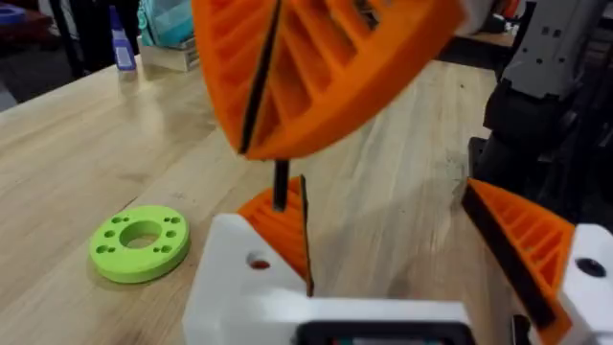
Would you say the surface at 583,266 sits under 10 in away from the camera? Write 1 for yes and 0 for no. 1
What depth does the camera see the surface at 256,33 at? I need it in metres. Approx. 0.101 m.
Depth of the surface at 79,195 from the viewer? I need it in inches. Approx. 16.0 in.
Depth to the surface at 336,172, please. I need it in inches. Approx. 19.0 in.
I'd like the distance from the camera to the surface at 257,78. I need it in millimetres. Approx. 98 mm.
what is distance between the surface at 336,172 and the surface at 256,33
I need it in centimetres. Approx. 38.8 cm.
